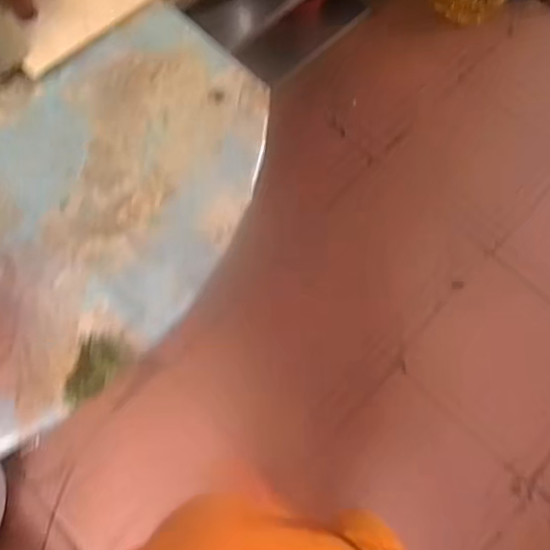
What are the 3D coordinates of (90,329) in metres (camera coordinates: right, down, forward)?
(-0.252, 0.072, 0.772)

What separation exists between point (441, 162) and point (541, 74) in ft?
1.704

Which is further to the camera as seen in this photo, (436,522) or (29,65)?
(436,522)

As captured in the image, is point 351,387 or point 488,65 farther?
point 488,65

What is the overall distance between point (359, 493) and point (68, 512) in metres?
0.697

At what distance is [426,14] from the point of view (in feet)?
6.213

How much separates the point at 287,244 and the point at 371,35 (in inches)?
32.44

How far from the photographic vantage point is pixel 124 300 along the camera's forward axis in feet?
2.556

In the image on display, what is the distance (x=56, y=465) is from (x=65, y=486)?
0.181 feet

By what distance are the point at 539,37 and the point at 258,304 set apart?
51.59 inches

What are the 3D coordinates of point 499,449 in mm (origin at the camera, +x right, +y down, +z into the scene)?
(549, 421, 1409)

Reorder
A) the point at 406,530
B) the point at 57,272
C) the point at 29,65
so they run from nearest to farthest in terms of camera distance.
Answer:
the point at 57,272 < the point at 29,65 < the point at 406,530

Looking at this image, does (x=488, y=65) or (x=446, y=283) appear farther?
(x=488, y=65)

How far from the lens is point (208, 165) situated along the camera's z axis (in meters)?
0.848

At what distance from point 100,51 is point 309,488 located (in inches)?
41.35

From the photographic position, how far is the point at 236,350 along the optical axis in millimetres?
1411

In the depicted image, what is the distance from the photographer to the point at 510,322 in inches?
58.48

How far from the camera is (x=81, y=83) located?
0.891m

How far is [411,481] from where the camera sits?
1.386 meters

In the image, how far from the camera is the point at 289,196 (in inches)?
56.31

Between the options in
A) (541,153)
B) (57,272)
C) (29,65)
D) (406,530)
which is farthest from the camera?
(541,153)

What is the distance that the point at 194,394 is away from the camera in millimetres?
1409

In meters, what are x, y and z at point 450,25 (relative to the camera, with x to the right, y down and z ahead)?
(0.590, -0.847, 1.845)
